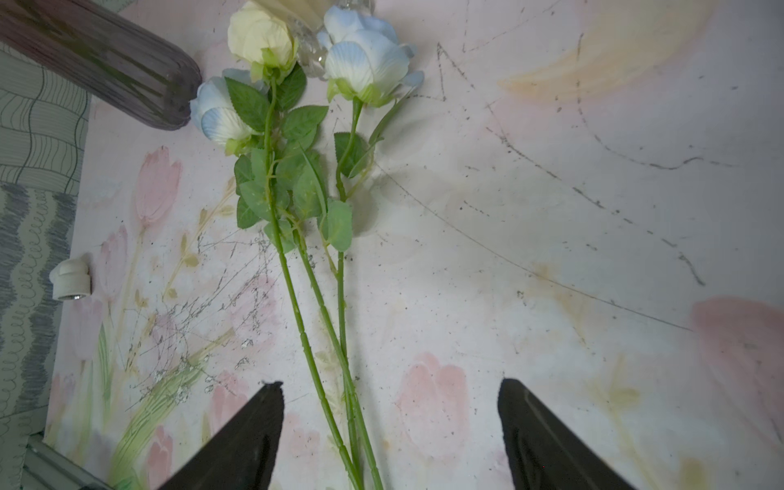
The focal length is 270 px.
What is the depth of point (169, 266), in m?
0.36
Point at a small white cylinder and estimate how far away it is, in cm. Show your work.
Location: (72, 280)
Opposite edges: (67, 259), (73, 299)
Span in pixels = √((73 − 67)² + (299 − 259)²) = 40 px
Real span ≈ 6.0 cm
Distance from the camera = focal length × real span / span in pixels = 270 × 6.0 / 40 = 40.5 cm
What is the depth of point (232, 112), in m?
0.27
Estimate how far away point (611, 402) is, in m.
0.16
